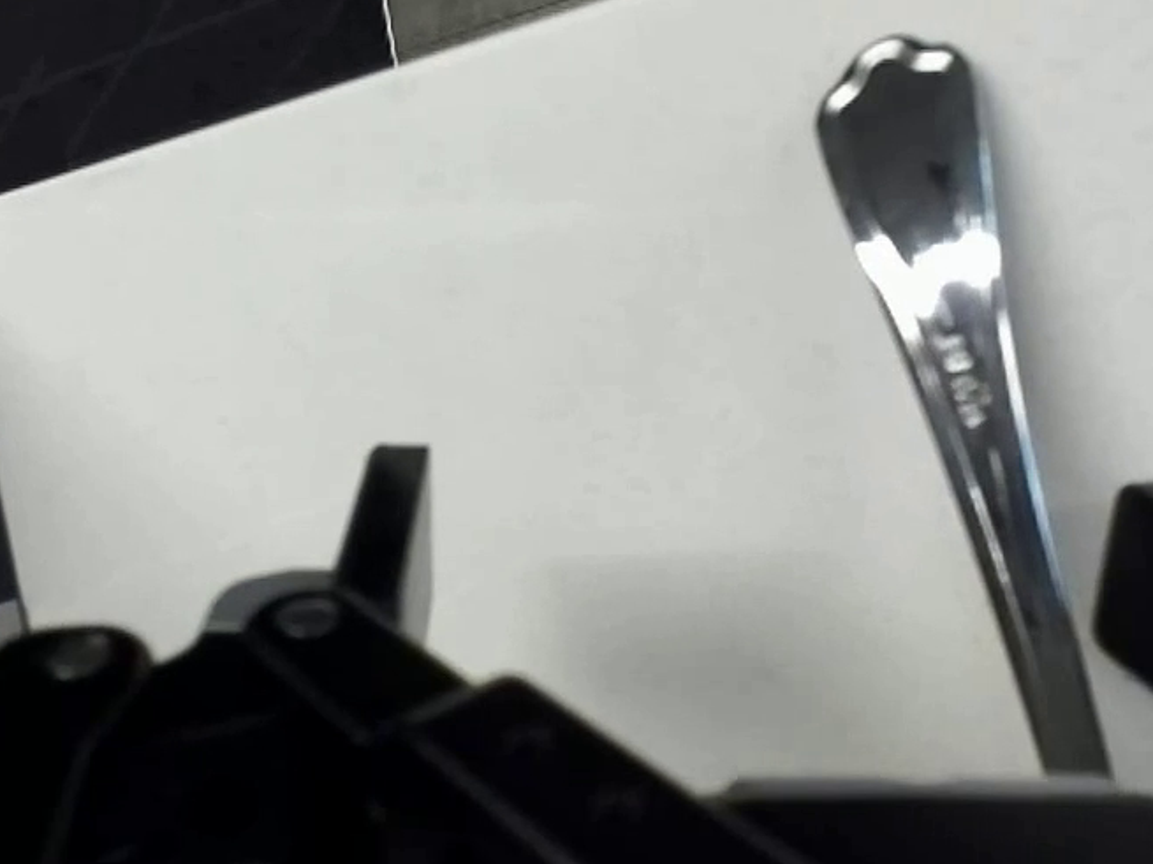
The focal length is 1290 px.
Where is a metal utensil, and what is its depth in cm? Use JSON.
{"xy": [979, 416], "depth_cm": 15.8}
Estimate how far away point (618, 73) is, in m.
0.184
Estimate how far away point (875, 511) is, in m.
0.172
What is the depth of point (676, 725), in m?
0.191
